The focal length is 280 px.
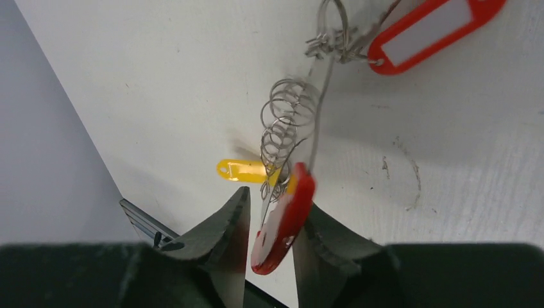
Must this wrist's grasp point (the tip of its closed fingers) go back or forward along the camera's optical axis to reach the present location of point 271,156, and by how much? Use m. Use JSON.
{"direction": "forward", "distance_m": 0.070}

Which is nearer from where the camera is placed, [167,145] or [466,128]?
[466,128]

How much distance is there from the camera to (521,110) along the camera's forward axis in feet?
0.36

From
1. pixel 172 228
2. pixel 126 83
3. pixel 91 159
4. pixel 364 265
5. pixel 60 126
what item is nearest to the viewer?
pixel 364 265

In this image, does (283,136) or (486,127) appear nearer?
(486,127)

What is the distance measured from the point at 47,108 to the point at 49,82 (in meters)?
0.05

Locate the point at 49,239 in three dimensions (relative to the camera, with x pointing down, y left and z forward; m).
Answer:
(0.180, 0.487, 0.597)

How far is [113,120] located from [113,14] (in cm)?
19.1

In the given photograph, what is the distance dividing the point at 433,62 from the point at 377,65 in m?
0.02

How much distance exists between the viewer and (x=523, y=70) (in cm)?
10.3

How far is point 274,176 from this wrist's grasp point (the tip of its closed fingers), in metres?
0.07

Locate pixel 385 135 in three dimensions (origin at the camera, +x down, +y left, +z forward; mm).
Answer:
(-11, -61, 150)

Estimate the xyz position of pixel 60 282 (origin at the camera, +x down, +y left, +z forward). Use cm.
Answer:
(1.4, 2.4, 3.0)

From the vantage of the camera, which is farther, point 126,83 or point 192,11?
point 126,83

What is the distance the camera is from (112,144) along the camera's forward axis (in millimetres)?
483

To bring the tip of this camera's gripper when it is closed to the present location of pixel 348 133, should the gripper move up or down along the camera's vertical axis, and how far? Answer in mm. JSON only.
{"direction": "up", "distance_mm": 32}

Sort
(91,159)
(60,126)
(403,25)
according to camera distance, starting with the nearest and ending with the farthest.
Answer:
(403,25)
(60,126)
(91,159)

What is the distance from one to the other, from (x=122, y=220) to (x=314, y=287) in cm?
76.0

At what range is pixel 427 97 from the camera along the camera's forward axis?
0.13m

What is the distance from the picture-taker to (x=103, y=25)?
29.5 cm

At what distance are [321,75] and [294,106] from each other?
0.03 metres

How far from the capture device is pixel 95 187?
2.112 feet

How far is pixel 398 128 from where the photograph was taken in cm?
14.3

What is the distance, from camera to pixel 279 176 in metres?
0.22

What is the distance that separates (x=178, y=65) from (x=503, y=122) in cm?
22.9

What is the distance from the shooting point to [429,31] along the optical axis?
11.3 cm

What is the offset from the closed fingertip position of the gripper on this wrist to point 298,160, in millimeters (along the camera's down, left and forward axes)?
(-15, -20, 54)
